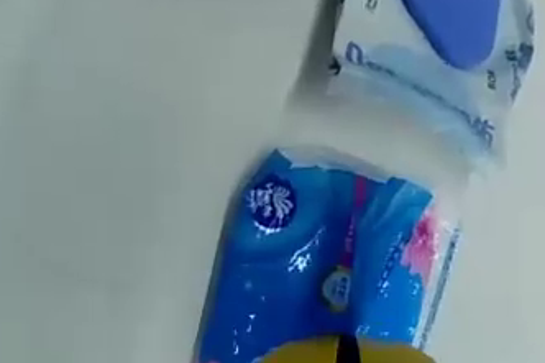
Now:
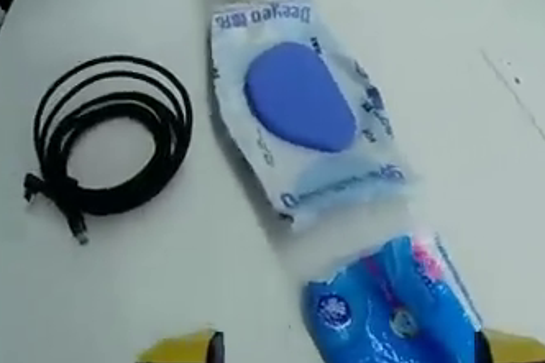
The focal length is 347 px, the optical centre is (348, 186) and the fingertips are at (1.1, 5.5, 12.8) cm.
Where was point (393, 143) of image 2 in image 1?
[508, 107]
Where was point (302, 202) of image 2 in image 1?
[366, 68]
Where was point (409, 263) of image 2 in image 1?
[401, 226]
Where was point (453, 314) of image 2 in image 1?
[394, 324]
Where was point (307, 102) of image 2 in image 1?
out of view
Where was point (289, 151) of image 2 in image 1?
[399, 17]
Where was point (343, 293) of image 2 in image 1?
[301, 193]
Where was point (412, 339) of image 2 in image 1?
[332, 315]
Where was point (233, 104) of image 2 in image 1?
out of view
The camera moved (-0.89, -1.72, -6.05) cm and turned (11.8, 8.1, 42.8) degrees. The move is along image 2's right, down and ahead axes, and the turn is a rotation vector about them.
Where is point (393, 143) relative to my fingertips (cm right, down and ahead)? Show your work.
Same point in image 1: (508, 107)
Lens distortion: too large to triangulate
Estimated depth ≈ 26.2 cm
Right of the camera = (x − centre x) × depth ÷ focal length = (393 − 348) × 26.2 ÷ 347 = 3.4 cm
Down from the camera = (y − centre y) × depth ÷ focal length = (143 − 186) × 26.2 ÷ 347 = -3.2 cm
Offset = (right, down, depth) − fingertips = (3.4, -3.2, 26.2) − (1.1, 5.5, 12.8) = (2.3, -8.7, 13.4) cm
If I closed now, would that point be between the fingertips? no
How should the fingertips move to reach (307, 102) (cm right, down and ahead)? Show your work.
Same point in image 1: out of view, so can't triangulate
Estimated depth ≈ 25.4 cm
Right of the camera ≈ -3.1 cm
Down from the camera ≈ -6.3 cm
Offset = (right, down, depth) − fingertips = (-3.1, -6.3, 25.4) − (1.1, 5.5, 12.8) = (-4.2, -11.8, 12.6) cm
If I closed now, would that point be between the fingertips? no
